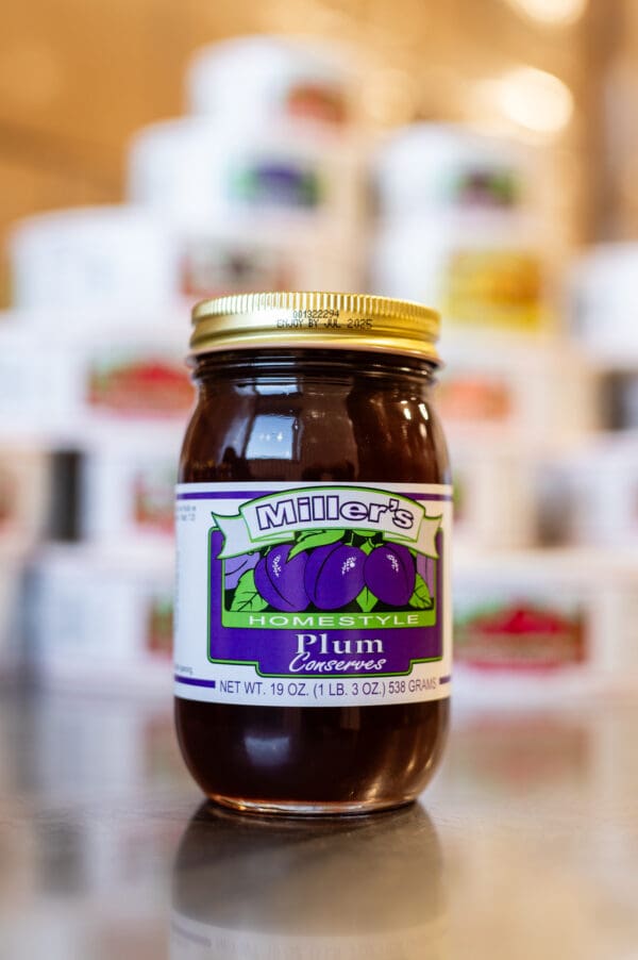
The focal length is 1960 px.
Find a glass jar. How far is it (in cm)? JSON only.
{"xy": [312, 557], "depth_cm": 53.2}
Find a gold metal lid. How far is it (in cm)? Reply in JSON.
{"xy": [316, 323], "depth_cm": 53.8}
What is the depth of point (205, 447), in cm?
55.2
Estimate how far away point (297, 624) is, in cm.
53.1
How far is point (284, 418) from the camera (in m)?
0.536
